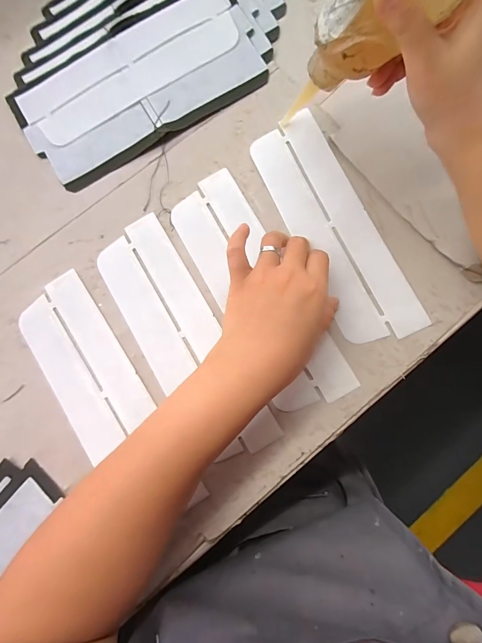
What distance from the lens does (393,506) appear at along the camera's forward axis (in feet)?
3.388

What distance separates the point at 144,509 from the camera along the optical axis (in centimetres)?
18.2

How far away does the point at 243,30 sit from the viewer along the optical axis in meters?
0.320

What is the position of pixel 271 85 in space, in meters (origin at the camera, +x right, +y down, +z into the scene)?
(0.030, -0.229, 0.319)

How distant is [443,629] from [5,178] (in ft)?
1.505

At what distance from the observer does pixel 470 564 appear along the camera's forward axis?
833 mm

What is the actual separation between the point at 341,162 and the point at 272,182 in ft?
0.217

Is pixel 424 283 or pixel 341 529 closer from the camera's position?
pixel 341 529

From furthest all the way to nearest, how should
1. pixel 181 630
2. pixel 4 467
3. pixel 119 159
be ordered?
pixel 119 159, pixel 4 467, pixel 181 630

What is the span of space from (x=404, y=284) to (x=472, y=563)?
0.953 meters

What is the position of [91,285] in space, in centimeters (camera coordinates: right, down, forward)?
(-13.6, -3.3, 29.8)

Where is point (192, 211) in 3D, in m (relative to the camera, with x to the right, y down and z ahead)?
(-0.045, -0.102, 0.304)

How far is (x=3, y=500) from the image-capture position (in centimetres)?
27.4

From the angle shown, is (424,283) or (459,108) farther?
(424,283)

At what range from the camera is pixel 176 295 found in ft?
0.960

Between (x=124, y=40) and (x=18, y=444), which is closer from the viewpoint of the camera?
(x=18, y=444)

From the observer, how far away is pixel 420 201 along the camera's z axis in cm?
29.2

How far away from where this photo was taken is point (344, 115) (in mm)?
309

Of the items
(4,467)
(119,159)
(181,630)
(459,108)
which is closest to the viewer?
(181,630)

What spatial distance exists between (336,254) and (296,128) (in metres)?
0.128

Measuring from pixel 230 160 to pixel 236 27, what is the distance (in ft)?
0.441

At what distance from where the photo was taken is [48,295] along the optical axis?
298 millimetres

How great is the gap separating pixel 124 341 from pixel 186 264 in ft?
0.287
